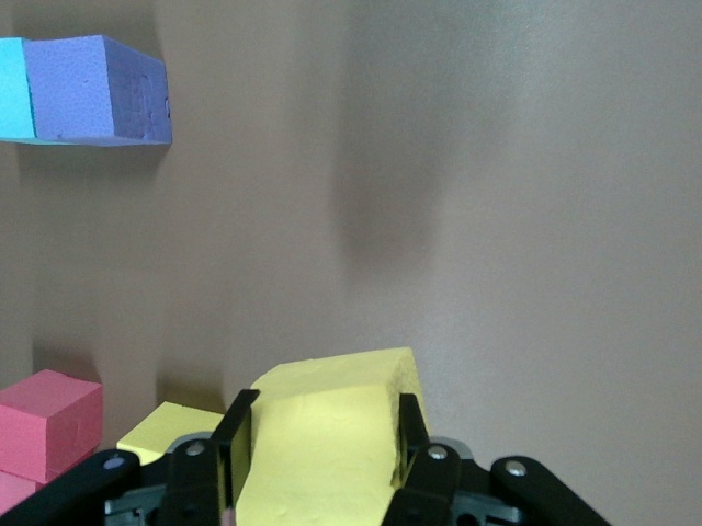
How far does the camera sit from the loose purple block at pixel x=103, y=87 (mm)?
262mm

Roughly how far is the loose purple block at pixel x=103, y=87 from the red block at pixel x=45, y=422 in the actual scene (mm)?
255mm

how far the spot at x=611, y=114 from the spot at x=182, y=253
Give it in mm.
321mm

Depth to the red block at pixel x=45, y=422, please. Give it in mm.
326mm

So how far away from us is the spot at x=597, y=95 in this picture (mm)?
267mm

